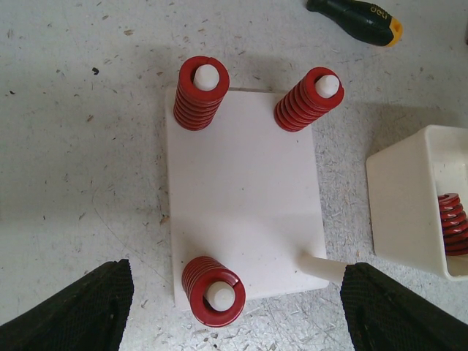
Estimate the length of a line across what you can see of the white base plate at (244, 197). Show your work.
Actual span ~ 15.8 cm
Edge pixels: (236, 92), (252, 298)
Span in the image = sqrt((252 - 236)**2 + (298 - 92)**2) = 207 px
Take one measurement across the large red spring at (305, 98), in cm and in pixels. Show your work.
Actual span ~ 2.8 cm
Edge pixels: (294, 87), (322, 115)
Span in the image = sqrt((322 - 294)**2 + (115 - 87)**2) = 40 px
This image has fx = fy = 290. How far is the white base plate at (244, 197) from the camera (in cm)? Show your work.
Distance from the camera = focal length * actual span / span in the image = 290 * 15.8 / 207 = 22.1 cm
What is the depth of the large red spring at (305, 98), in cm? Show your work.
Distance from the camera = focal length * actual span / span in the image = 290 * 2.8 / 40 = 20.3 cm
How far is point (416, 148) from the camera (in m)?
0.203
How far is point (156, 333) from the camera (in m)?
0.196
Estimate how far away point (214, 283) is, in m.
0.148
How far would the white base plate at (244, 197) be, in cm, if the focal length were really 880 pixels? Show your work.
Distance from the camera = focal length * actual span / span in the image = 880 * 15.8 / 207 = 67.2 cm
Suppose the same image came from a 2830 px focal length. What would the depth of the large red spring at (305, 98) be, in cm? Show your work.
Distance from the camera = focal length * actual span / span in the image = 2830 * 2.8 / 40 = 198.1 cm
